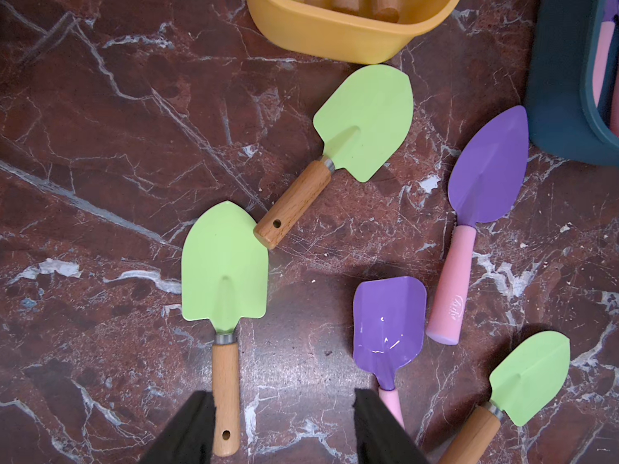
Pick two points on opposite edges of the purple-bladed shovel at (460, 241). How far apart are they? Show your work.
True span ≈ 20.5 cm
Opposite edges: (427, 324), (516, 106)
Apparent span = √((516 - 427)² + (324 - 106)²) = 235 px
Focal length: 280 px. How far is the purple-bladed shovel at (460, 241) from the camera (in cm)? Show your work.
Depth = focal length · true span / apparent span = 280 · 20.5 / 235 = 24.4 cm
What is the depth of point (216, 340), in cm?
23.7
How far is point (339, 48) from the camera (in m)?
0.220
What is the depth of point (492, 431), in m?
0.267
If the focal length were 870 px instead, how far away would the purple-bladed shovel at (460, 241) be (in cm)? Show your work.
Depth = focal length · true span / apparent span = 870 · 20.5 / 235 = 75.9 cm
